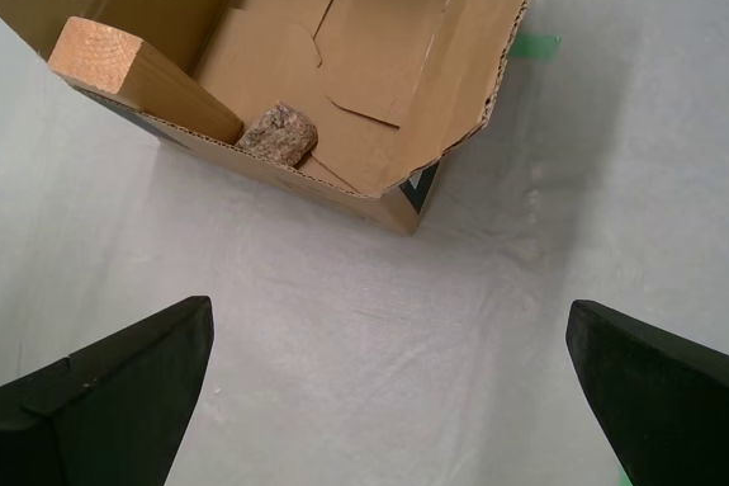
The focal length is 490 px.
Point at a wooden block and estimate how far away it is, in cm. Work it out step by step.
Position in the image: (104, 61)
Edge pixels: (140, 109), (160, 55)
Size in pixels = sqrt((160 - 140)^2 + (109 - 55)^2) = 58 px
Physical size: about 3.5 cm
Depth = focal length * physical size / size in pixels = 490 * 3.5 / 58 = 29.6 cm
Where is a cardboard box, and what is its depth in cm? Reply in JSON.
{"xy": [378, 27], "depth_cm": 38.0}
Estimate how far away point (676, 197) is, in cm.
30.4
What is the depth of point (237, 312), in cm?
36.4
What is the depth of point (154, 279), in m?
0.390
